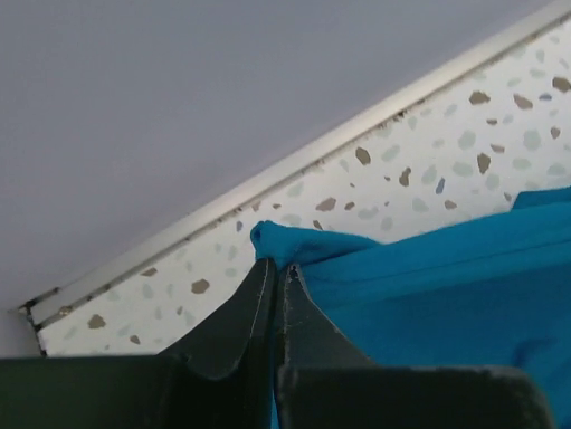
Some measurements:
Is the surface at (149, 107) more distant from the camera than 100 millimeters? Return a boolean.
True
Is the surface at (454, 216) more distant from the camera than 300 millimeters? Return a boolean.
True
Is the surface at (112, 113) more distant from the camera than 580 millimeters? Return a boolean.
False
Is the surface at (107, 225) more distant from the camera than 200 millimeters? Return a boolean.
True
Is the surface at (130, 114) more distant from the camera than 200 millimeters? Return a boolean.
True
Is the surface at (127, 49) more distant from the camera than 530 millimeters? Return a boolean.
False
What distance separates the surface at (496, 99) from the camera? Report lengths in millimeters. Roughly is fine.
417 millimeters
